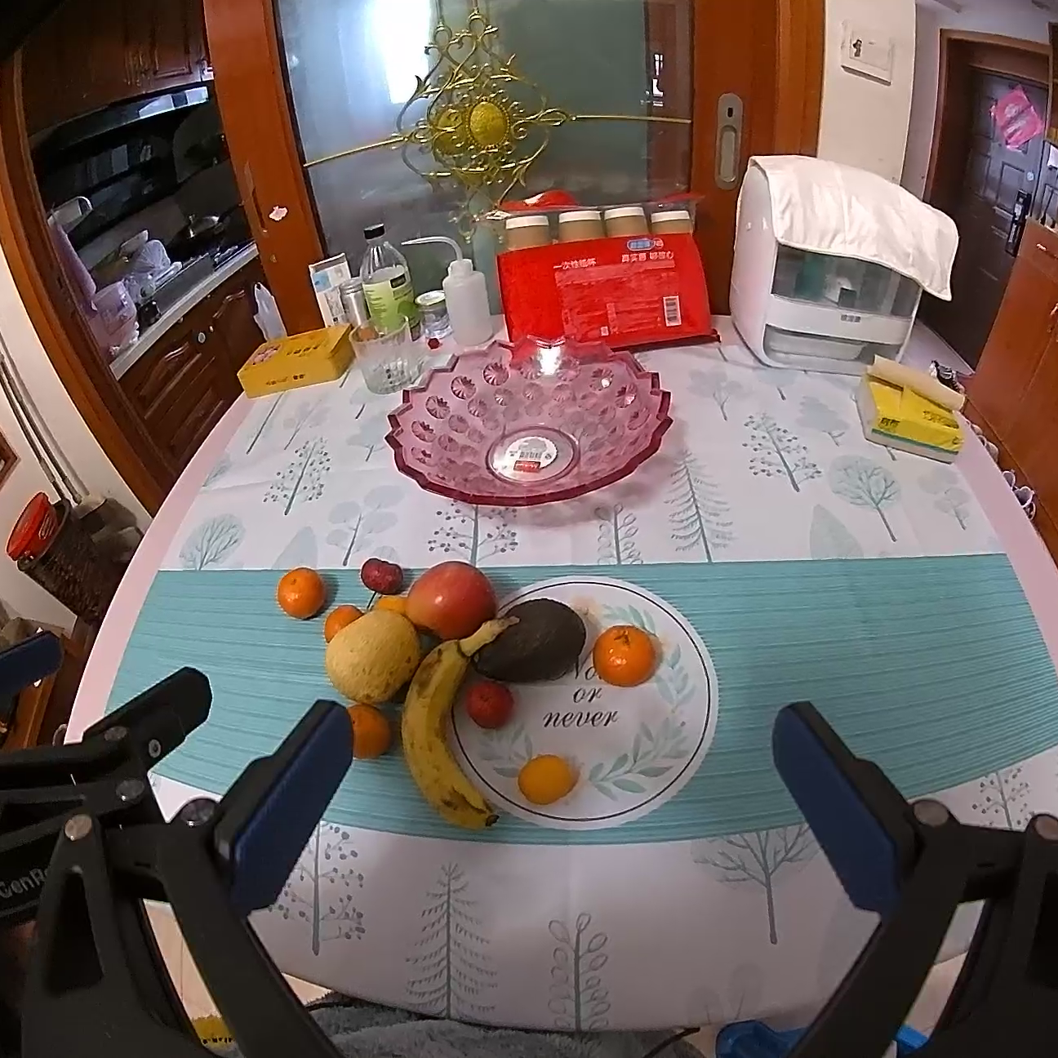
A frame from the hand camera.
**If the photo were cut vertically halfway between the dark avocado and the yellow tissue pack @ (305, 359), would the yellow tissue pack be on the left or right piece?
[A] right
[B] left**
B

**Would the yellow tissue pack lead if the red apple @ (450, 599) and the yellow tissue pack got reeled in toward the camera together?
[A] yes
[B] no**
B

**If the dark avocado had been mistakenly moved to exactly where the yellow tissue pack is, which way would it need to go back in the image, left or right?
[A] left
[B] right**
B

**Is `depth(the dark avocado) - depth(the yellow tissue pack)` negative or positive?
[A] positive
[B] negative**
B

